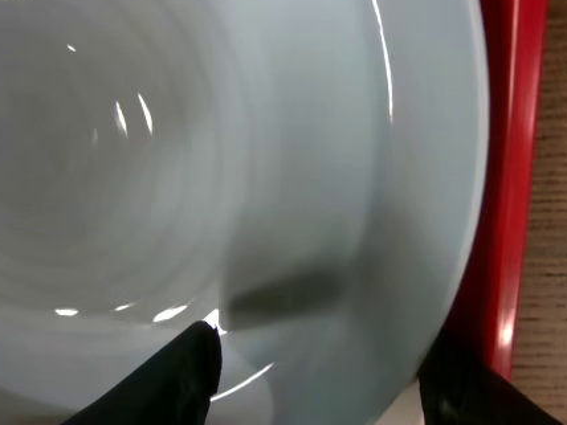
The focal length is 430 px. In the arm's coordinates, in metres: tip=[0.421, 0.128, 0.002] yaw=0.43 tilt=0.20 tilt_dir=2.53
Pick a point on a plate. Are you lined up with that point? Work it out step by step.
Plate: pixel (192, 126)
Spot straight below the gripper: (317, 333)
Gap right in the image ~ -0.027 m
Gap up in the image ~ 0.047 m
Image right, in the arm's axes = (cos(yaw), sin(yaw)) = (cos(0.43), sin(0.43)) = (0.909, 0.417)
Image up, in the arm's axes = (-sin(yaw), cos(yaw)) = (-0.417, 0.909)
Move = gap right * image right + gap up * image up = -0.027 * (0.909, 0.417) + 0.047 * (-0.417, 0.909) = (-0.044, 0.031) m
New position = tip + move = (0.421, 0.128) + (-0.044, 0.031) = (0.377, 0.159) m
Length of the move = sqrt((-0.044)**2 + 0.031**2) = 0.054 m
Lined up (within 0.02 m)? 0.054 >= 0.02, so no
